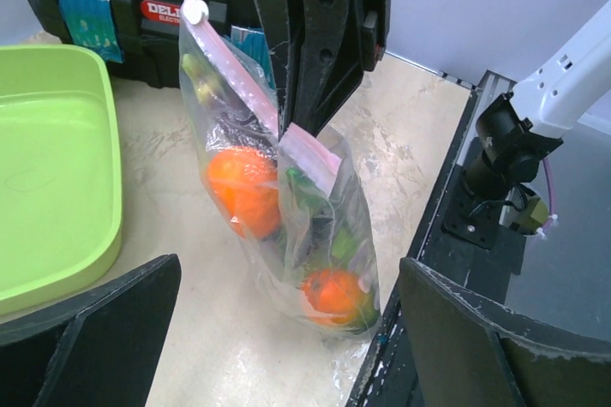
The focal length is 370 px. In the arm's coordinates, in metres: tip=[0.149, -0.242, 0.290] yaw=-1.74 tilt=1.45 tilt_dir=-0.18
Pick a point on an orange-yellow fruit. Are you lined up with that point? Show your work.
Orange-yellow fruit: at (239, 170)
Going straight down, the gripper lands at: (270, 382)
Gap right in the image ~ -0.036 m
Gap up in the image ~ 0.120 m
Image right, in the arm's axes = (cos(yaw), sin(yaw)) = (cos(-1.74), sin(-1.74)) = (-0.168, -0.986)
Image up, in the arm's axes = (-sin(yaw), cos(yaw)) = (0.986, -0.168)
Move = gap right * image right + gap up * image up = -0.036 * (-0.168, -0.986) + 0.120 * (0.986, -0.168) = (0.124, 0.015) m
Goal = tip + move = (0.149, -0.242) + (0.124, 0.015) = (0.273, -0.227) m
Length of the move = sqrt(0.124**2 + 0.015**2) = 0.125 m
Lined up (within 0.02 m)? 0.125 >= 0.02, so no
